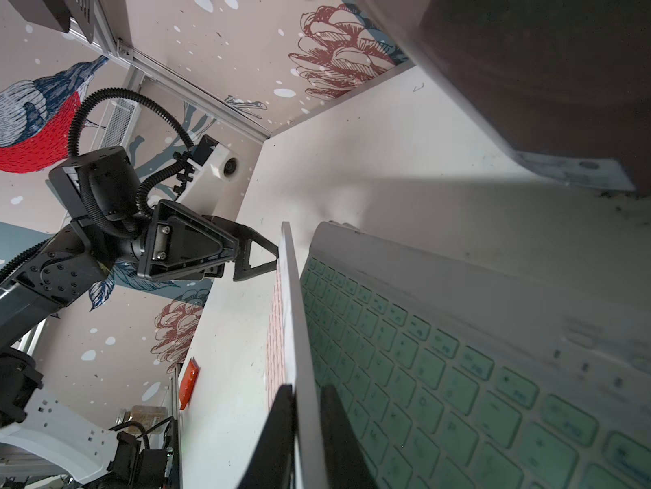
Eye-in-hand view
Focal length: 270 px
depth reading for the green keypad located at (424, 381): 141 mm.
camera range to the point at (545, 74): 89 mm.
camera depth of the point at (203, 332): 712 mm.
the point at (3, 300) camera depth: 270 mm.
farther from viewpoint the point at (62, 113) vs the point at (589, 61): The point at (62, 113).
measured distance the green keypad located at (424, 381) to the point at (98, 129): 886 mm.
the point at (98, 129) distance from viewpoint: 659 mm.
